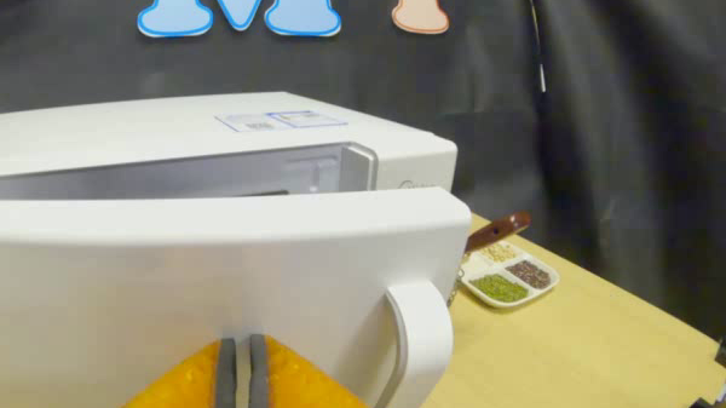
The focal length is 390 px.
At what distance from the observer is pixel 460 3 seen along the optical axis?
0.836 meters

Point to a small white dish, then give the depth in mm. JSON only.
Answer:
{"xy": [508, 277], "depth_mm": 596}

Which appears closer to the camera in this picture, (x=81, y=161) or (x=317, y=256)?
(x=317, y=256)

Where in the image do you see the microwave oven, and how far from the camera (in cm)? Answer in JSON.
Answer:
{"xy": [147, 143], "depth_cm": 20.0}

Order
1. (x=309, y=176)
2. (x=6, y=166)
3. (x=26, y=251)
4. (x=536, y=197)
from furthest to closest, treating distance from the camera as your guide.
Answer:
(x=536, y=197), (x=309, y=176), (x=6, y=166), (x=26, y=251)

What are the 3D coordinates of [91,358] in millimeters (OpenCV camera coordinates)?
(-104, 78, 119)

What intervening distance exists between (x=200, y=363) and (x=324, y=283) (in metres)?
0.058

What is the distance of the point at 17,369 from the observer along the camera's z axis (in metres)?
0.107

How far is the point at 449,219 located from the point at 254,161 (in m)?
0.124

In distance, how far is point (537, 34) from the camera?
1.037 m

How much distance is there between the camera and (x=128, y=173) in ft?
0.584

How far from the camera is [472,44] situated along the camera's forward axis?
0.882 meters

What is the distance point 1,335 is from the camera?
99 mm

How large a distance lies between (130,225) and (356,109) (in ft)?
2.153

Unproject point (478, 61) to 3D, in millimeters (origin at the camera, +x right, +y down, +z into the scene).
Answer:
(320, -393, 907)

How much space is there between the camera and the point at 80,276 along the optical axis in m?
0.106

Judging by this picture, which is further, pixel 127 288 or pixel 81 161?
pixel 81 161

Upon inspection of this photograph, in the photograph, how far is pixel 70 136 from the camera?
0.200 meters

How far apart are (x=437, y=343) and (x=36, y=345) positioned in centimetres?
16.4
